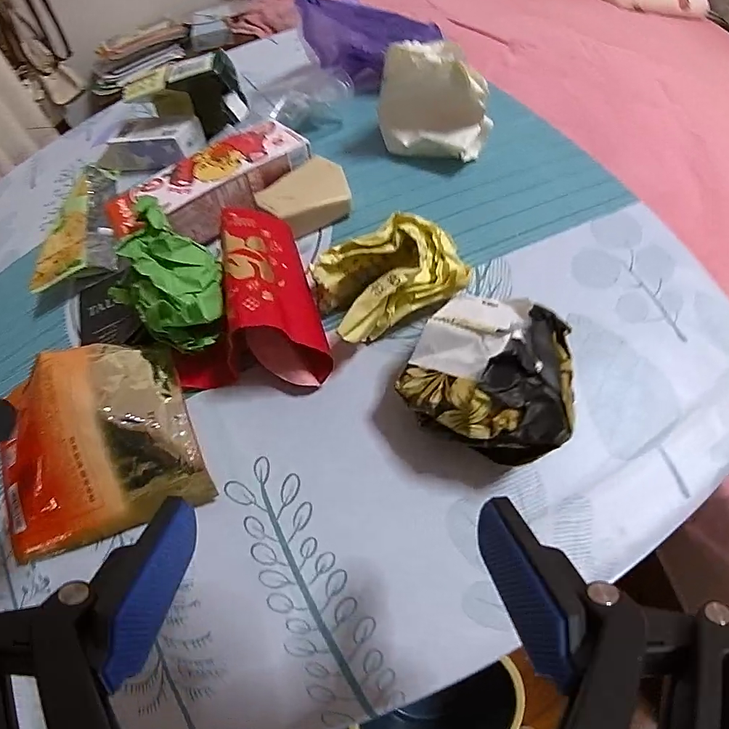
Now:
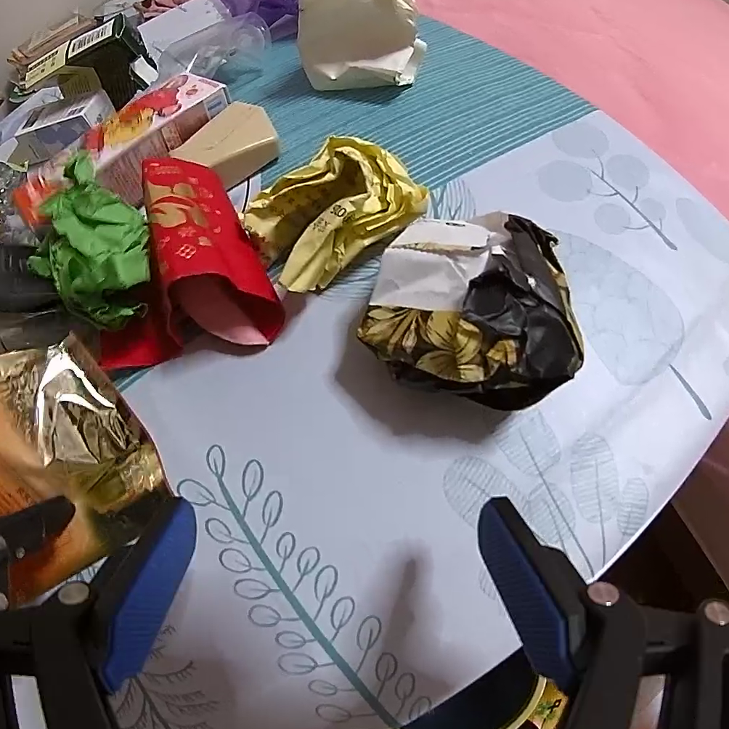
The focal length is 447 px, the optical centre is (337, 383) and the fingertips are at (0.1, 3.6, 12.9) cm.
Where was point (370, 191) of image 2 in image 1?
[423, 265]
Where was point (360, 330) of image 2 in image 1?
[398, 383]
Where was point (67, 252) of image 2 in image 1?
[150, 291]
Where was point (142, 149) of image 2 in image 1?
[228, 188]
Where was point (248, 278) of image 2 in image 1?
[304, 331]
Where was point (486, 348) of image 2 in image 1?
[493, 414]
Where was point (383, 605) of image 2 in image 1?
[380, 609]
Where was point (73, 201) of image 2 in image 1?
[150, 246]
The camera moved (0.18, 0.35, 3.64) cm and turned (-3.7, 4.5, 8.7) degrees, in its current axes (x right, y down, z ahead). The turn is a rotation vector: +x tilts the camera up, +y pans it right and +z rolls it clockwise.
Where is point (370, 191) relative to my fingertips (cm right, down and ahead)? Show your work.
Match in image 1: (423, 265)
Lens distortion: too large to triangulate
Depth ≈ 16.0 cm
Right of the camera ≈ 1.3 cm
Down from the camera ≈ -7.4 cm
Offset = (right, down, depth) - fingertips = (1.3, -7.4, 16.0) - (0.1, 3.6, 12.9) = (1.2, -11.0, 3.1) cm
Would closing now pinch that exact spot? no
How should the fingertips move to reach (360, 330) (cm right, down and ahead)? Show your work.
Match in image 1: (398, 383)
Lens distortion: small
Corrected for the turn = (398, 383) rotated by (3.7, -4.5, -8.7) degrees = (360, 348)
Shift in y = 348 - 330 = 18 px
Pixels from centre = 348 - 383 = -35 px
Depth = (focal length * move down - pixels from centre * move ahead) / shift = (447 * 0.35 - (-35) * 3.64) / 18 = (156.45 - (-127.4)) / 18 = 283.85 / 18 = 15.8 cm
Right of the camera = (x - centre x) * depth / focal length = (360 - 337) * 15.8 / 447 = 0.8 cm
Down from the camera = (y - centre y) * depth / focal length = (330 - 383) * 15.8 / 447 = -1.9 cm
Offset = (right, down, depth) - fingertips = (0.8, -1.9, 15.8) - (0.1, 3.6, 12.9) = (0.7, -5.5, 2.9) cm
Would closing now pinch that exact spot? no
